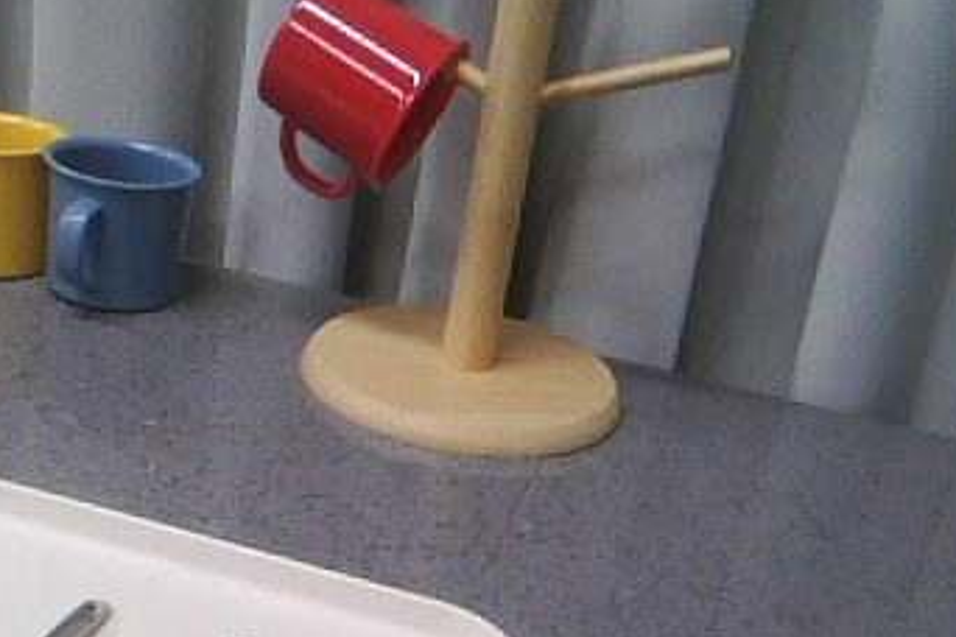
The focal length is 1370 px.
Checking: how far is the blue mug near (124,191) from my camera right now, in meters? 0.632 meters, roughly.
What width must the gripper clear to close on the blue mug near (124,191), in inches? The blue mug near (124,191): about 2.6 inches.
